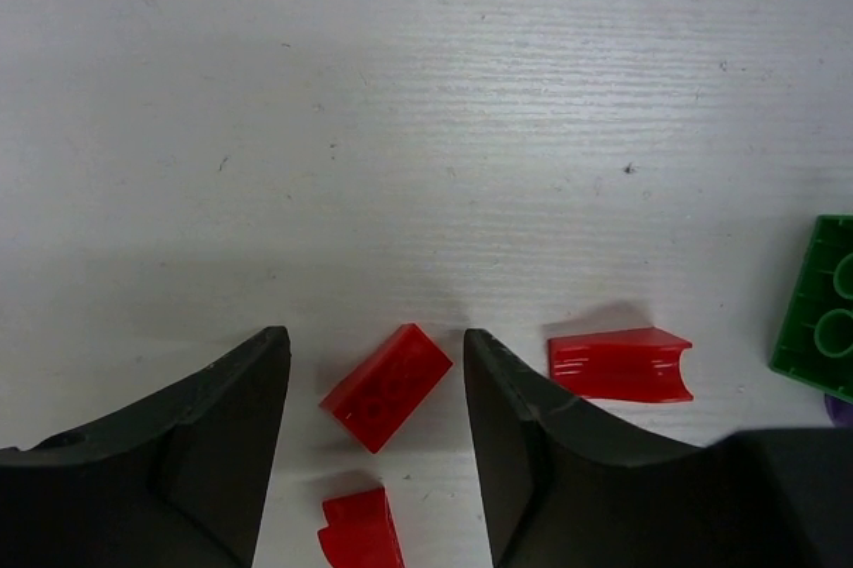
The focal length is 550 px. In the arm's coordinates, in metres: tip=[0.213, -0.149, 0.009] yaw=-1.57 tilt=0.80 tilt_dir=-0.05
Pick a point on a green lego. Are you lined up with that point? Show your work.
Green lego: pixel (814, 350)
Going straight down, the gripper lands at: (383, 339)
Offset right in the image ≈ 0.120 m
Offset up in the image ≈ -0.005 m
Image right, in the arm's axes = (cos(yaw), sin(yaw)) = (cos(-1.57), sin(-1.57)) = (0.001, -1.000)
Image up, in the arm's axes = (-sin(yaw), cos(yaw)) = (1.000, 0.001)
Move = offset right × image right + offset up × image up = 0.120 × (0.001, -1.000) + (-0.005) × (1.000, 0.001) = (-0.005, -0.120) m
Target = tip + move = (0.213, -0.149) + (-0.005, -0.120) = (0.208, -0.269) m
Distance to move = √((-0.005)² + (-0.120)²) = 0.120 m
Lined up (within 0.02 m)? 0.120 ≥ 0.02, so no
